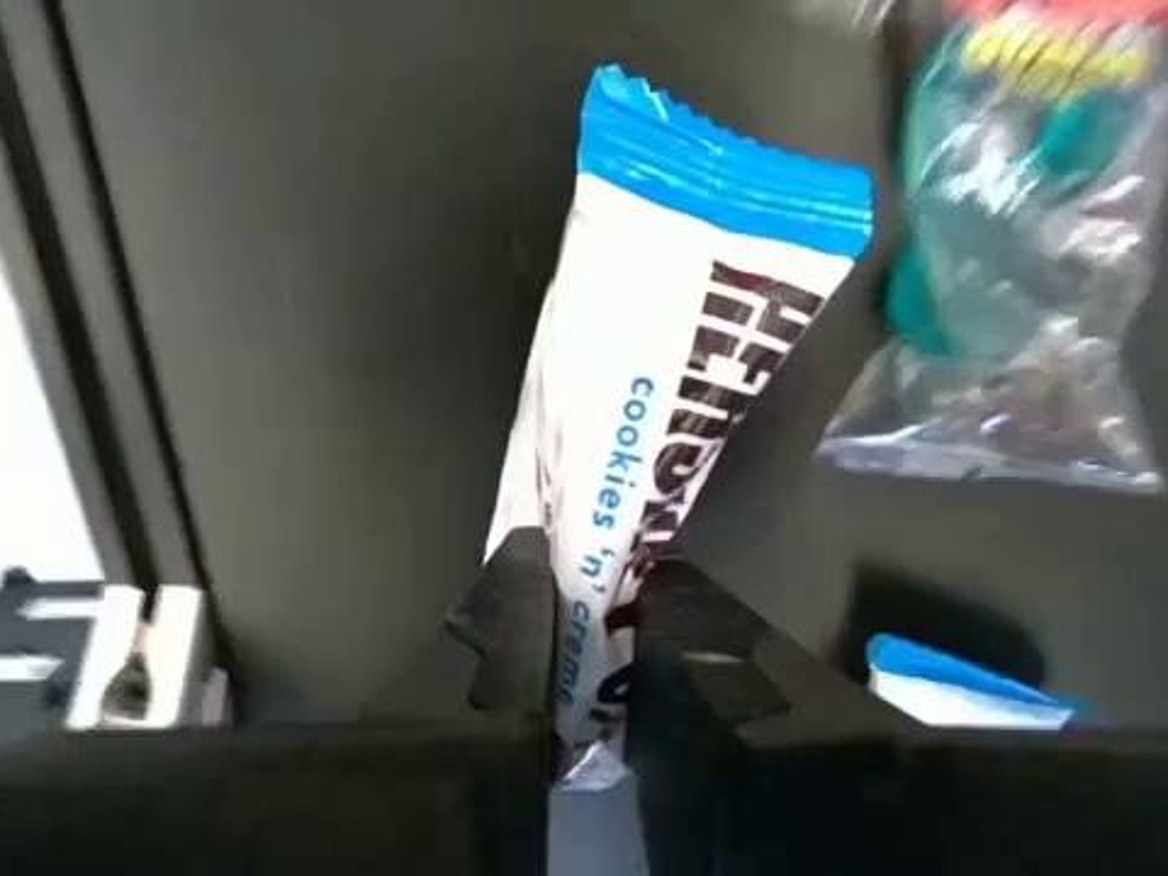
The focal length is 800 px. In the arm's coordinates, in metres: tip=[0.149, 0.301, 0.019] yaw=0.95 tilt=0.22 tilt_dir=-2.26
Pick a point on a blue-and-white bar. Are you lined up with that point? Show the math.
Blue-and-white bar: pixel (687, 414)
Going straight down, the gripper lands at: (602, 518)
Gap right in the image ~ 0.012 m
Gap up in the image ~ 0.032 m
Image right, in the arm's axes = (cos(yaw), sin(yaw)) = (cos(0.95), sin(0.95)) = (0.582, 0.813)
Image up, in the arm's axes = (-sin(yaw), cos(yaw)) = (-0.813, 0.582)
Move = gap right * image right + gap up * image up = 0.012 * (0.582, 0.813) + 0.032 * (-0.813, 0.582) = (-0.019, 0.028) m
Target = tip + move = (0.149, 0.301) + (-0.019, 0.028) = (0.130, 0.329) m
Length of the move = sqrt((-0.019)**2 + 0.028**2) = 0.034 m
Lined up (within 0.02 m)? 0.034 >= 0.02, so no
